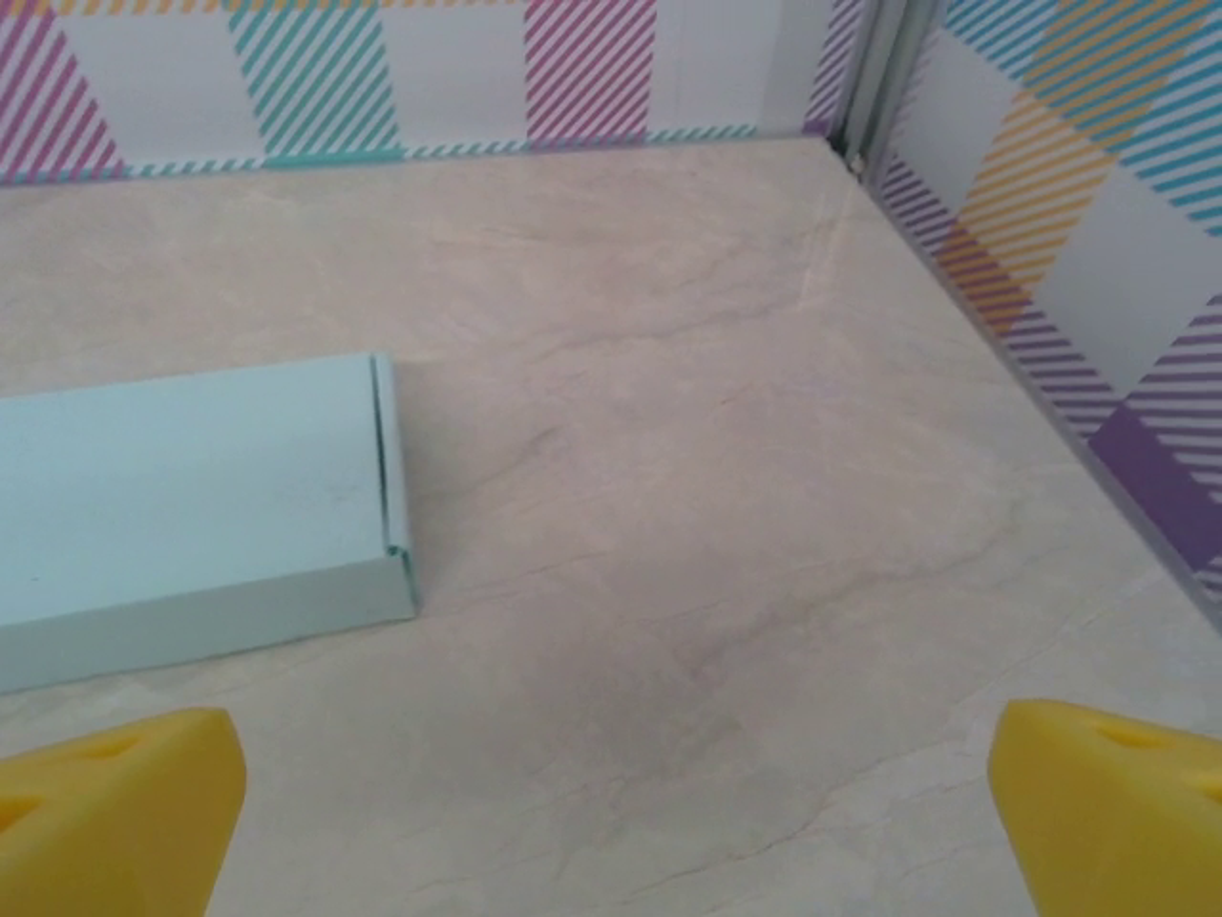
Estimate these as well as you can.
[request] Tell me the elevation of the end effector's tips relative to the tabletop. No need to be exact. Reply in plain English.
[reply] The tips are 0.16m up.
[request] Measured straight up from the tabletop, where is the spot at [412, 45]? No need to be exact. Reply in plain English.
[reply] Its height is 0.06m.
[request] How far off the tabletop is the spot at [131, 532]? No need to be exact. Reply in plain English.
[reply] It's 0.04m up.
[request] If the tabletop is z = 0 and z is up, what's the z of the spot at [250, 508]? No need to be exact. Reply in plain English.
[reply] Its height is 0.04m.
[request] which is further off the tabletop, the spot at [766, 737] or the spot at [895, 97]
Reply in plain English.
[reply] It's the spot at [895, 97].
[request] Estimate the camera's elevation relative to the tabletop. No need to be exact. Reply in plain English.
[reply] The camera is at 0.25m.
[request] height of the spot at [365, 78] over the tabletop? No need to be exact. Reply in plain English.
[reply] Its height is 0.04m.
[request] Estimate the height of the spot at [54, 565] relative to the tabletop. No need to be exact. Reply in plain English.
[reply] Its height is 0.04m.
